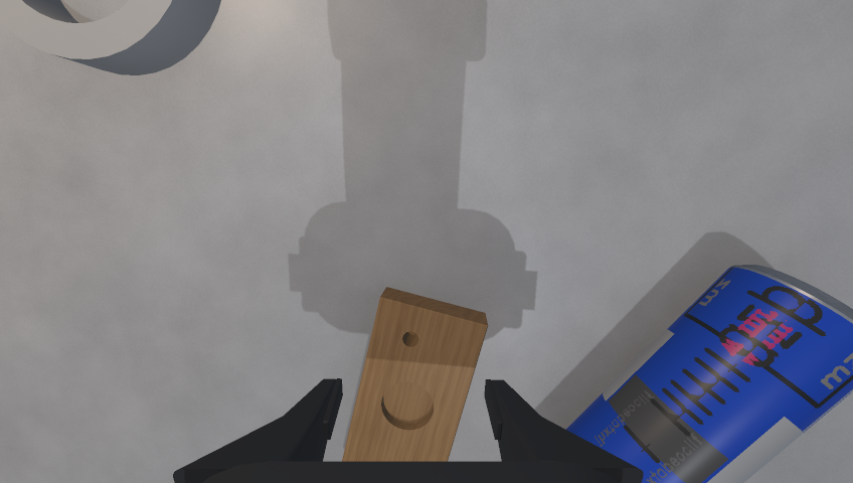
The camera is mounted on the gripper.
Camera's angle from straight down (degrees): 11
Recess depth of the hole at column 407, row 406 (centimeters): 0.5
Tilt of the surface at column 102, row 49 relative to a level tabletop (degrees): 0
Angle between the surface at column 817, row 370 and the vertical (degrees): 81
